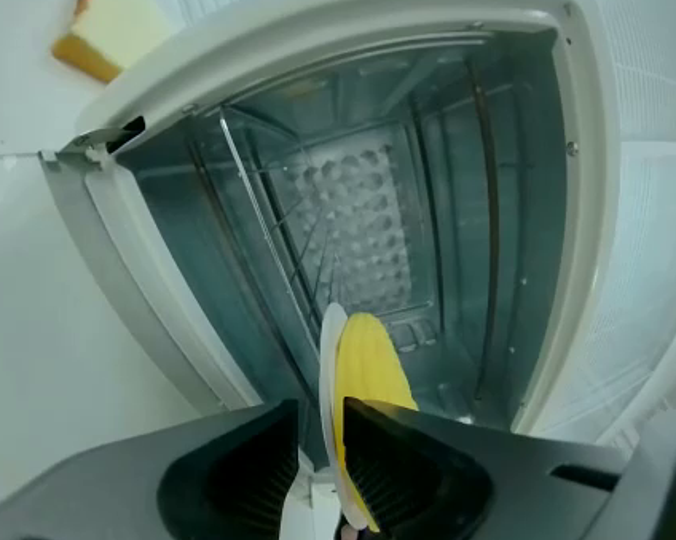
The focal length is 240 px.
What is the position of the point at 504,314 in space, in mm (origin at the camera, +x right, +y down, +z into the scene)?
(149, 38, 193)

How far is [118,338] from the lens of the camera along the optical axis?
0.335ft

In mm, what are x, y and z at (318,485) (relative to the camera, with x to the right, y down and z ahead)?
(-18, 248, 218)

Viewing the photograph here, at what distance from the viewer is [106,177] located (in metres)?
0.087

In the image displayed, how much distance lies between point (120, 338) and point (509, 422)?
1.135 ft

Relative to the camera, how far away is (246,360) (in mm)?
164

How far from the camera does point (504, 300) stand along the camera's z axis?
0.189m

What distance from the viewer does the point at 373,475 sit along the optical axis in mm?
73

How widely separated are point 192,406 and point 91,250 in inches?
4.75

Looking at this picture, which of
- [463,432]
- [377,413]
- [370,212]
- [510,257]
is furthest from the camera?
[370,212]

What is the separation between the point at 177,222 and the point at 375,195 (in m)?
0.273

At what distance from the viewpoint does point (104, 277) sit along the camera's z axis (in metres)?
0.099

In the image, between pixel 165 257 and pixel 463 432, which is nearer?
pixel 463 432

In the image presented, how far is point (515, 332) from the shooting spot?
0.181 m

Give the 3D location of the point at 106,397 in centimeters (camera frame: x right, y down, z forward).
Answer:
(-11.9, 6.6, 8.2)

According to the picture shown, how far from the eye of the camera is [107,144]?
3.07 inches

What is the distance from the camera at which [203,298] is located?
137 millimetres

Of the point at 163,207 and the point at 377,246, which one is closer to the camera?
the point at 163,207

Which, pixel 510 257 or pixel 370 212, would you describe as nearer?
pixel 510 257

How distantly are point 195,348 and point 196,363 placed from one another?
12mm

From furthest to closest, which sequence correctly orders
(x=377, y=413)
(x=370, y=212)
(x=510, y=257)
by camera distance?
(x=370, y=212) → (x=510, y=257) → (x=377, y=413)

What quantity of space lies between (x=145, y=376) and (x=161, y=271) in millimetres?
66
